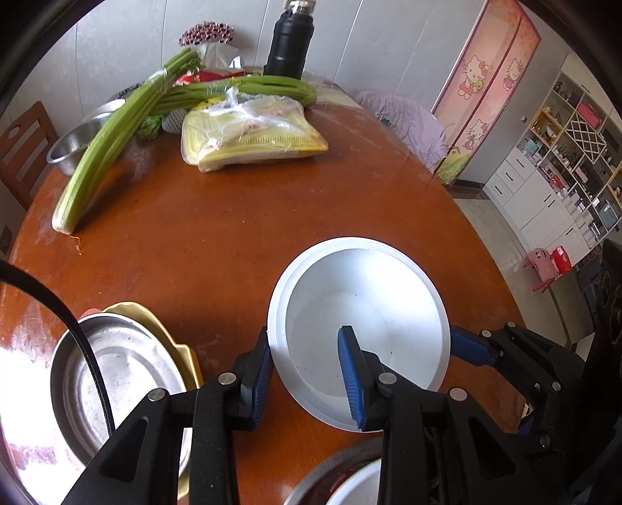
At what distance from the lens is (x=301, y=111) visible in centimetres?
36.2

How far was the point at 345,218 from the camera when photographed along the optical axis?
11.85 inches

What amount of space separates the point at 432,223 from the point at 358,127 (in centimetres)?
31.1

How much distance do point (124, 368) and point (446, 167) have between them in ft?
7.776

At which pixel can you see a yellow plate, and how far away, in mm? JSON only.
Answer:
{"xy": [187, 357], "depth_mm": 129}

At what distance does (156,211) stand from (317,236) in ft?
0.661

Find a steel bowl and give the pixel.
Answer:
(70,148)

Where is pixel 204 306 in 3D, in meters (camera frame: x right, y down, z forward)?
(-0.095, 0.032, 0.203)

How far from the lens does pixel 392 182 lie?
0.379 metres

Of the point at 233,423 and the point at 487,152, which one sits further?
the point at 487,152

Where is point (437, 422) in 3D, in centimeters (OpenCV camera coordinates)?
(4.6, 5.4, 6.4)

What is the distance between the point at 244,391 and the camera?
7.4 centimetres

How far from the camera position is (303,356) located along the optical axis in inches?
5.81

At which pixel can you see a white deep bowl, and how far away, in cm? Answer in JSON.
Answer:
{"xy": [366, 311], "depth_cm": 16.8}

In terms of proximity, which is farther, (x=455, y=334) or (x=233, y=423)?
(x=455, y=334)

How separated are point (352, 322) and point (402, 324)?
0.036 m

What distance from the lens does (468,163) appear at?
5.903 feet

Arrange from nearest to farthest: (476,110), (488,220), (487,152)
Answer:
(476,110) < (487,152) < (488,220)

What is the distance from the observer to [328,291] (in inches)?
6.49

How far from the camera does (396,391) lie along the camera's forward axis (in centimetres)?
7.1

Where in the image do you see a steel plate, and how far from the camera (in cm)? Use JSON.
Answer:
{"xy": [117, 373], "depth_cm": 12.8}

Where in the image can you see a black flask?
[288, 47]

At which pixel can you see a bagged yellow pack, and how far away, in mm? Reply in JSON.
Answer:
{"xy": [253, 140], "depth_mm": 280}
